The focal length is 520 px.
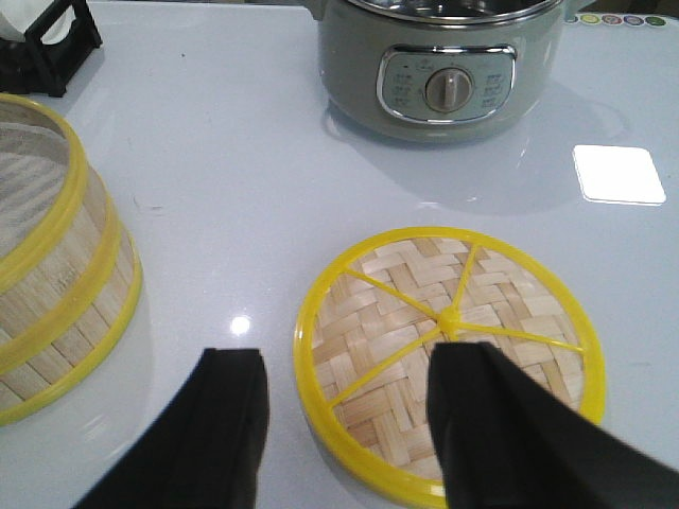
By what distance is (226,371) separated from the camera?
0.315 feet

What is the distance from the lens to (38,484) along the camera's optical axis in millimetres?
339

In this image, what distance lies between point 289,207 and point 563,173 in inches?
10.66

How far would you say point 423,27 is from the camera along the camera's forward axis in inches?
16.94

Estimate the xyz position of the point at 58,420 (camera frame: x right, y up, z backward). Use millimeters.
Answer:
(-192, -124, -366)

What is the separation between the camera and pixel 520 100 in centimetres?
50.1

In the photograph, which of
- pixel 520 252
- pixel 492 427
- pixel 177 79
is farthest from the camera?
pixel 177 79

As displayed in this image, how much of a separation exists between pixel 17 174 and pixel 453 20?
37.3cm

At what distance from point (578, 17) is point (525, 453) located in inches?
30.13

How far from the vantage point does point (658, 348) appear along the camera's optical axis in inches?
15.51

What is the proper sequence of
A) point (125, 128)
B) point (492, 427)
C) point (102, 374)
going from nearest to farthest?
point (492, 427)
point (102, 374)
point (125, 128)

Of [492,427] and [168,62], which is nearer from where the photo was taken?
[492,427]

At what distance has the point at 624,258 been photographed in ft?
1.471

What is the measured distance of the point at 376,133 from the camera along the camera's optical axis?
56.0cm

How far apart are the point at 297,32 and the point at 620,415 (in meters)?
0.570

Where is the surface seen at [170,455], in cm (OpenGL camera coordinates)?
(-2.4, -3.1, -7.5)

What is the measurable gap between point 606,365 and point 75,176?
0.394 metres

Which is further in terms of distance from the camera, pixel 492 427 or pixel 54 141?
pixel 54 141

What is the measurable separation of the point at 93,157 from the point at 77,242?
230mm

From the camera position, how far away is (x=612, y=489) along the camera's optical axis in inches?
2.46

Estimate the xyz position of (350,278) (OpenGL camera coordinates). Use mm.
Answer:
(11, -28, -410)

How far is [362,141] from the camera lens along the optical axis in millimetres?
551

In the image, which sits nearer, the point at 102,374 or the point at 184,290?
the point at 102,374
